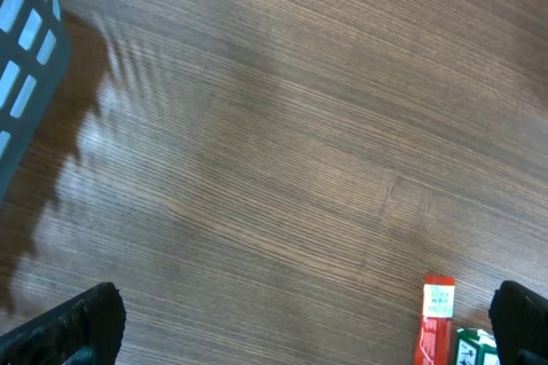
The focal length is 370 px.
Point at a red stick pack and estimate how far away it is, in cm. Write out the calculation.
Location: (437, 312)
Edge pixels: (420, 325), (451, 328)
Span in the image = sqrt((451 - 420)^2 + (328 - 325)^2) = 31 px
Real span: about 2.6 cm
Distance = focal length * real span / span in the image = 370 * 2.6 / 31 = 31.0 cm
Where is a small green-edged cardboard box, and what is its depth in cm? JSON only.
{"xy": [477, 360], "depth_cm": 27.4}
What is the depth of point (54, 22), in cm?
23.2
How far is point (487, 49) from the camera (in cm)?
35.1
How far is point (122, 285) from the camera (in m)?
0.270
